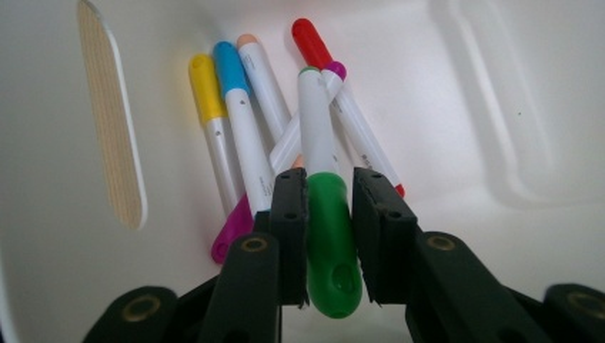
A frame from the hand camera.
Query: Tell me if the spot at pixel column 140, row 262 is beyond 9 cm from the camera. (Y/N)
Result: Y
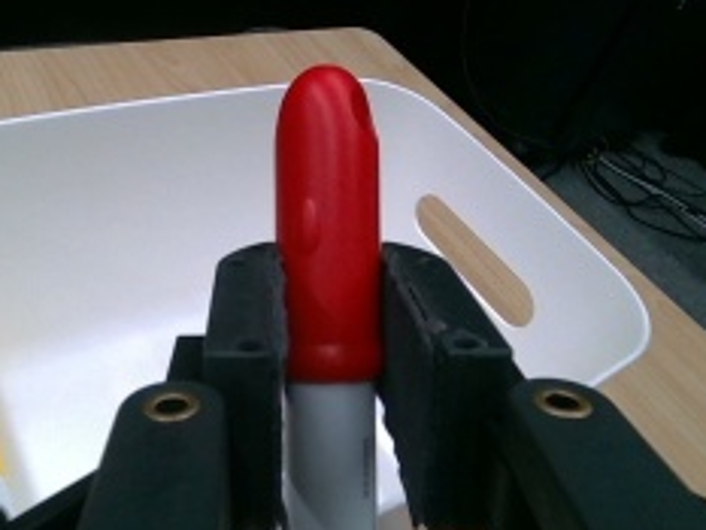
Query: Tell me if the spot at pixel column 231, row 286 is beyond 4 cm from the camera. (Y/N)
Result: Y
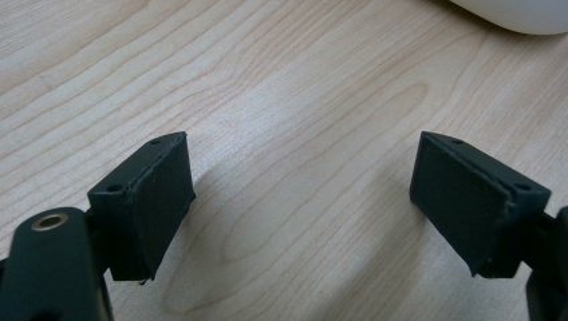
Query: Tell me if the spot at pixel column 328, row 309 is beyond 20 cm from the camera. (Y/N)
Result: N
